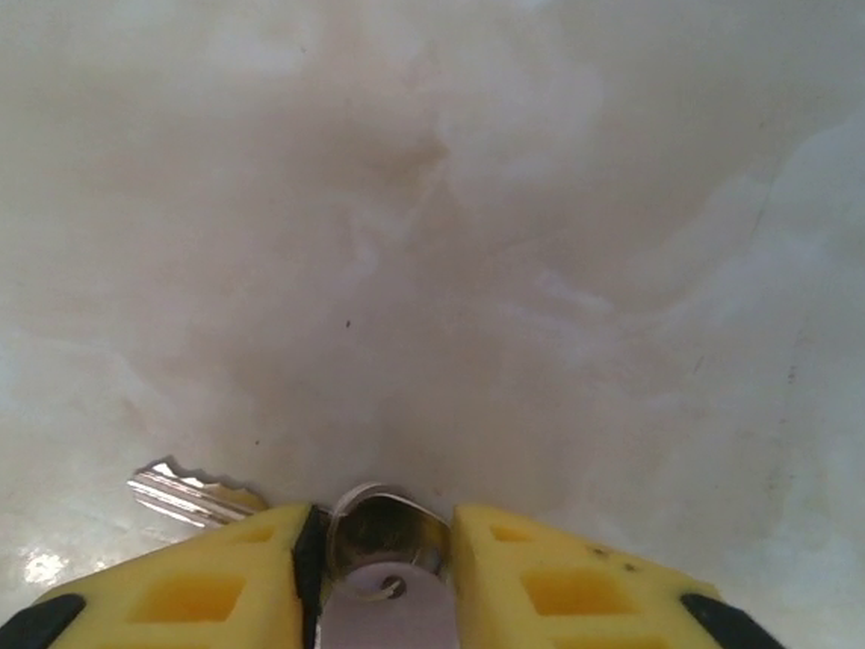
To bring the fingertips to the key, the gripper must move 3 cm left, 0 cm up and 0 cm forward.
